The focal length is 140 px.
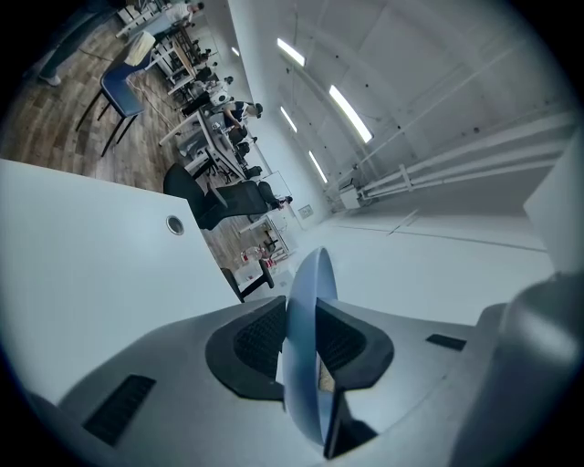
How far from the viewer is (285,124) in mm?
4891

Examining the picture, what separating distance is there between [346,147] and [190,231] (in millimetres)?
4246

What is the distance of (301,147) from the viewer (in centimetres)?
493.2

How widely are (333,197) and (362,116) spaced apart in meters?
3.00

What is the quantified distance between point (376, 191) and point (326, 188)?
9.552 feet

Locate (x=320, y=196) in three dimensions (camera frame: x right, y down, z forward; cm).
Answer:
(99.0, -142.2, 533.5)

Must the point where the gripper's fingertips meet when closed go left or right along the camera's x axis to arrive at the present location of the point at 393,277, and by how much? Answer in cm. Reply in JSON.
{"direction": "right", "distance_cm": 71.2}

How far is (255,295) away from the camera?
1359 millimetres

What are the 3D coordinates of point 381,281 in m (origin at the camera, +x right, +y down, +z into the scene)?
(0.645, 0.368, 0.910)

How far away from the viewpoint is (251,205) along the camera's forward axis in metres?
1.27

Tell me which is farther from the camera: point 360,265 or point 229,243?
point 229,243

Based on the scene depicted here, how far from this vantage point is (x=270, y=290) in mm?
1361

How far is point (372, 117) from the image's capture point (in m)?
2.15

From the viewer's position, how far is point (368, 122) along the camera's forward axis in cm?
233.3

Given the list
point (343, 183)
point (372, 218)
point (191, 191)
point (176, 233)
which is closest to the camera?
point (176, 233)

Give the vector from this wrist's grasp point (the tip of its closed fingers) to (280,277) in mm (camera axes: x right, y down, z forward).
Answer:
(-161, 407, 1248)

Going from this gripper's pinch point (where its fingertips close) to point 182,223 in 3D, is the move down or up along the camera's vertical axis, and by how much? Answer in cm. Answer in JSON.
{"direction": "up", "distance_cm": 8.3}

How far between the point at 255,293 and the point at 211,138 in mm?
1837

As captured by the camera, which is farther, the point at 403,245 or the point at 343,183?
the point at 343,183

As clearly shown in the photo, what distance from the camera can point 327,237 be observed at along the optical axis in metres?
2.97

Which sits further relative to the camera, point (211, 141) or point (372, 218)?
point (372, 218)

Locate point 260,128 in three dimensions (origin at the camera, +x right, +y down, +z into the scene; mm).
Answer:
(-1462, -4343, 4870)

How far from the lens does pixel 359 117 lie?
1.70m

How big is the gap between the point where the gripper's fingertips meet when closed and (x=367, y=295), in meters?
0.98

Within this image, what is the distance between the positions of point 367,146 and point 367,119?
65.7 centimetres

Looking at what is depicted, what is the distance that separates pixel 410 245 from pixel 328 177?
4.24 meters

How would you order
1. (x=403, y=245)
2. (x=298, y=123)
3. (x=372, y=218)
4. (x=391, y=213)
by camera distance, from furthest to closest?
(x=298, y=123)
(x=372, y=218)
(x=391, y=213)
(x=403, y=245)
